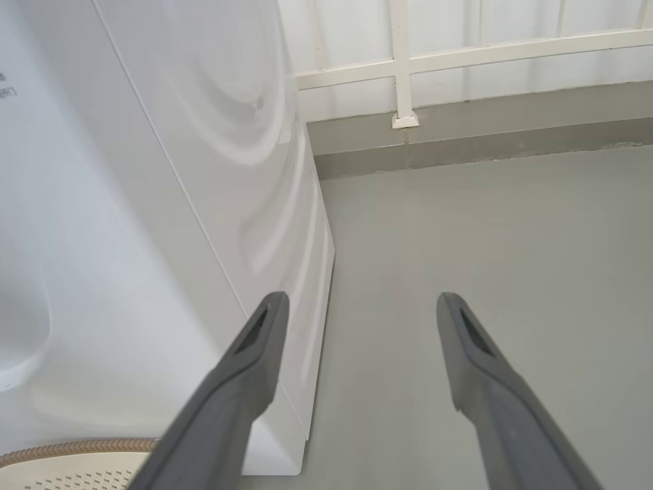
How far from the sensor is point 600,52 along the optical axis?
95.7cm

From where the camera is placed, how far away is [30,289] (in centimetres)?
27.9

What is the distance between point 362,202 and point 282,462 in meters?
0.60

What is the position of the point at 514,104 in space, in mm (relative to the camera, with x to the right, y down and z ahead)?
(525, -391, 1000)

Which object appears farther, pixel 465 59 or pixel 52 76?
pixel 465 59

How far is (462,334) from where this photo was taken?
84 millimetres

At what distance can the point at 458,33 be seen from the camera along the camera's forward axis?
3.013ft

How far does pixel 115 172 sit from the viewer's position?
198 millimetres

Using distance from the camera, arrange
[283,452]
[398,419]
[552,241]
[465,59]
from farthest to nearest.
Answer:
[465,59] > [552,241] > [398,419] > [283,452]

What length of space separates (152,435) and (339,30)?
0.94 metres

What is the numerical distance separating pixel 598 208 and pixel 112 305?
828 millimetres

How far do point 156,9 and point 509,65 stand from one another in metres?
1.05

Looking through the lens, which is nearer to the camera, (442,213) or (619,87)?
(442,213)

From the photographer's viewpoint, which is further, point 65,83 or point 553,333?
point 553,333

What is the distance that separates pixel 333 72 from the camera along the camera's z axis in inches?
37.37

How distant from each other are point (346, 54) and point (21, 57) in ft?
3.05

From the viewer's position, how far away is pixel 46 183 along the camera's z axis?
198 millimetres

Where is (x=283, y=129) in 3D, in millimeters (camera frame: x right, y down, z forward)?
(-54, -146, 476)

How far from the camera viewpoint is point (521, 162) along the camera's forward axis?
0.89m

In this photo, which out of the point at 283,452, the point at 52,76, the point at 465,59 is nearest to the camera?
the point at 52,76

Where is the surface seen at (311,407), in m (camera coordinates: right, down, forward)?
(-0.019, 0.218, 0.504)

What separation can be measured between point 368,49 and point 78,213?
921 millimetres

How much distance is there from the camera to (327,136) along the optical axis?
3.428 ft
